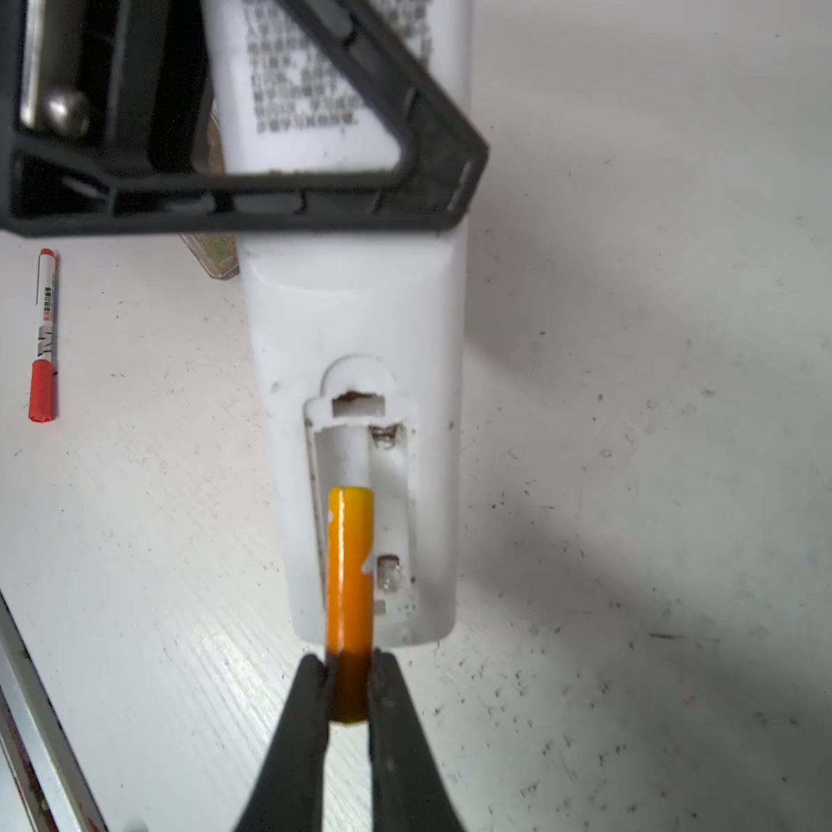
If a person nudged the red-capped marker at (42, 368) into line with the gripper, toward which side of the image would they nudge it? Right.
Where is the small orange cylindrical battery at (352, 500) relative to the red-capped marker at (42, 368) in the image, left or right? Right.
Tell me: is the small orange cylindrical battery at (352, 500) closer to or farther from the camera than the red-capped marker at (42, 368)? Closer.
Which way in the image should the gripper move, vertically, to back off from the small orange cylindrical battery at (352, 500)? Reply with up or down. Down.
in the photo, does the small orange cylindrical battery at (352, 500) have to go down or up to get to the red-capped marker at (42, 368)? Up.
